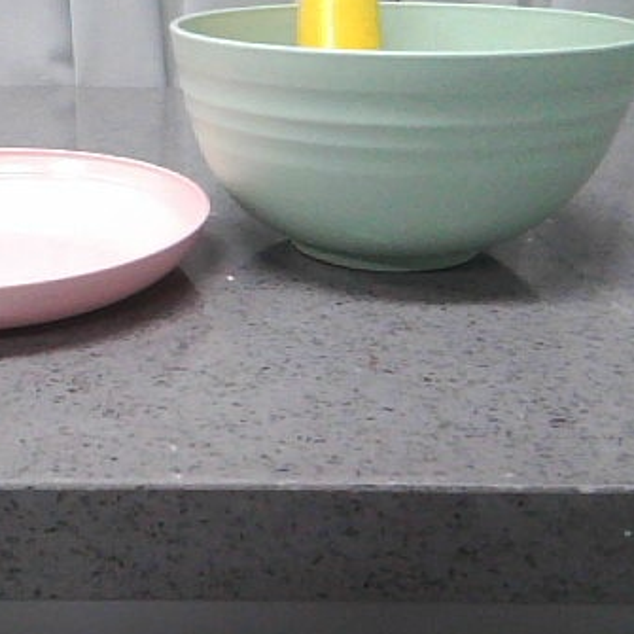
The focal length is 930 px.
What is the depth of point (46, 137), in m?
0.854
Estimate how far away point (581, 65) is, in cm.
32.1
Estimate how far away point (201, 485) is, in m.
0.253
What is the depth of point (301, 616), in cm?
29.3
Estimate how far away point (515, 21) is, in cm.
45.9
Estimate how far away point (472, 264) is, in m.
0.406
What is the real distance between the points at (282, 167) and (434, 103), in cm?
6.1
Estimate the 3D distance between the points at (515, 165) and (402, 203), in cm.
4.2
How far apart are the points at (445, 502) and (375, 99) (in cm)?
14.2
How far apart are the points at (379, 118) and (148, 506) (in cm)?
15.9
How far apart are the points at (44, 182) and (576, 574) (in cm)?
32.2
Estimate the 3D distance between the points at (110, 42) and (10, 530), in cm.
64.6
